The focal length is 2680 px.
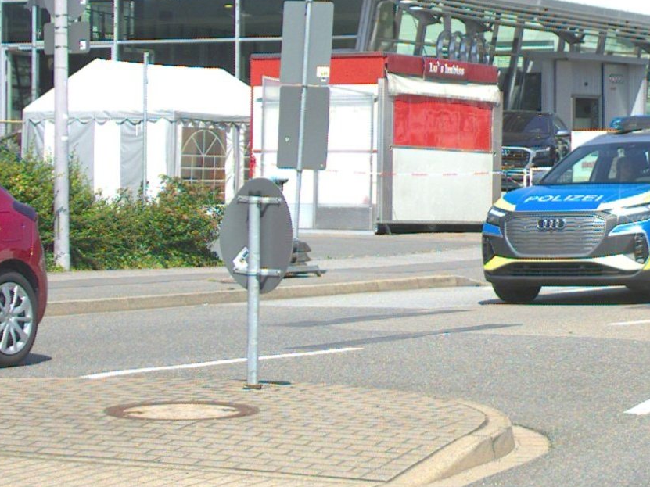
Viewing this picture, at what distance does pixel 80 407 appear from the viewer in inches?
523

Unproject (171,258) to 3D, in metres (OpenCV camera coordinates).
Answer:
(-1.72, 0.17, 30.21)

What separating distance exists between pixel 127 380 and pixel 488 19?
41764mm

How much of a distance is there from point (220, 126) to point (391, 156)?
4.35 metres

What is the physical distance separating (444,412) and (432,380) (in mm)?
2712

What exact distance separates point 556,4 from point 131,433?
4879cm

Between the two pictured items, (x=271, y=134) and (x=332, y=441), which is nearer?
(x=332, y=441)

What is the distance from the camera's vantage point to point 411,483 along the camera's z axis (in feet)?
37.7

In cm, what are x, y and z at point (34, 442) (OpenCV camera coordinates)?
(-134, 91, 1238)

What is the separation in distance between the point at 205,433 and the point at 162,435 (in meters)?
0.21

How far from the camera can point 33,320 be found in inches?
652

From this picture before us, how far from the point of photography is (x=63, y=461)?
1209 cm

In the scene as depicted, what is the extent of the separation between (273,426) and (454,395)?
8.85 ft

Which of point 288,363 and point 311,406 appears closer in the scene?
point 311,406

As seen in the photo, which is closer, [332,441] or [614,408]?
[332,441]

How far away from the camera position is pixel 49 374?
16.1m

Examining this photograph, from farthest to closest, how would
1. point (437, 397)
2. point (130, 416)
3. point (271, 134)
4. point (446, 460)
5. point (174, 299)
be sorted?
point (271, 134) → point (174, 299) → point (437, 397) → point (130, 416) → point (446, 460)

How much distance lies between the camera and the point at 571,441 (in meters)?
13.1

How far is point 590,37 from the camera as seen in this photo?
61.0 meters

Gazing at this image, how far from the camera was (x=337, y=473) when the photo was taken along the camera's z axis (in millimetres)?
11672

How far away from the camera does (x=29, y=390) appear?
14016 millimetres

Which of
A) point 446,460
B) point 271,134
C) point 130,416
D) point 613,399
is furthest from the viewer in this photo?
point 271,134

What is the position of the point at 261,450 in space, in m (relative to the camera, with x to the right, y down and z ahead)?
(-0.29, 0.93, 12.11)
